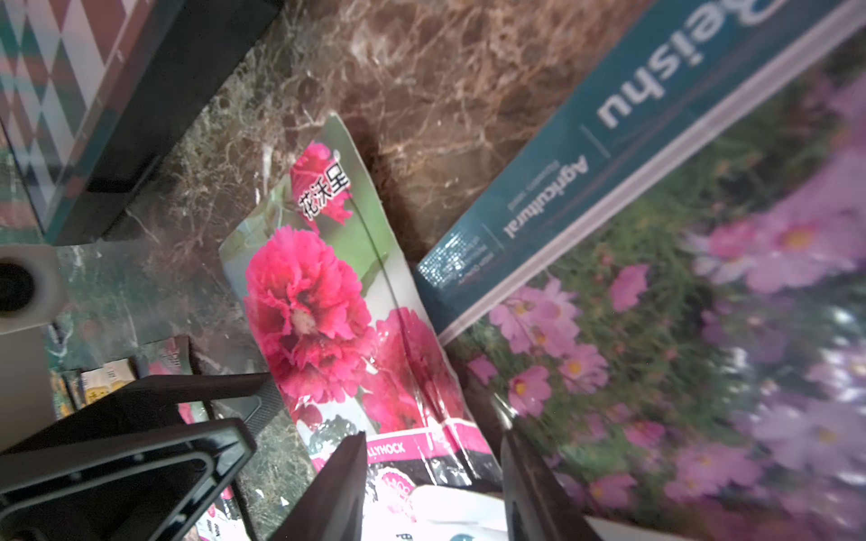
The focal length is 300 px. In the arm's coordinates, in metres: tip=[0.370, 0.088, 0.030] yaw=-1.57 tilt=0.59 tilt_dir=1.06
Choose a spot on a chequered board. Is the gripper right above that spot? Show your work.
Chequered board: pixel (71, 94)
Going straight down, the gripper lands at: (447, 429)
Offset right in the picture ~ -0.189 m
Offset up in the picture ~ 0.120 m
Picture right, in the arm's axes = (cos(yaw), sin(yaw)) = (cos(-1.57), sin(-1.57)) = (0.001, -1.000)
Picture up, in the arm's axes = (-sin(yaw), cos(yaw)) = (1.000, 0.001)
Move = offset right * picture right + offset up * picture up = -0.189 * (0.001, -1.000) + 0.120 * (1.000, 0.001) = (0.120, 0.189) m
Goal = tip + move = (0.370, 0.088) + (0.120, 0.189) = (0.490, 0.277) m
Distance to move = sqrt(0.120**2 + 0.189**2) = 0.224 m
Lined up (within 0.02 m)? 0.224 >= 0.02, so no
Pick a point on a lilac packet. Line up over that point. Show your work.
Lilac packet: pixel (656, 328)
Going straight down, the gripper lands at: (447, 429)
Offset right in the picture ~ 0.053 m
Offset up in the picture ~ 0.045 m
Picture right, in the arm's axes = (cos(yaw), sin(yaw)) = (cos(-1.57), sin(-1.57)) = (0.001, -1.000)
Picture up, in the arm's axes = (-sin(yaw), cos(yaw)) = (1.000, 0.001)
Move = offset right * picture right + offset up * picture up = 0.053 * (0.001, -1.000) + 0.045 * (1.000, 0.001) = (0.045, -0.053) m
Goal = tip + move = (0.370, 0.088) + (0.045, -0.053) = (0.415, 0.035) m
Distance to move = sqrt(0.045**2 + (-0.053)**2) = 0.070 m
Already lined up (within 0.02 m)? 0.070 >= 0.02, so no
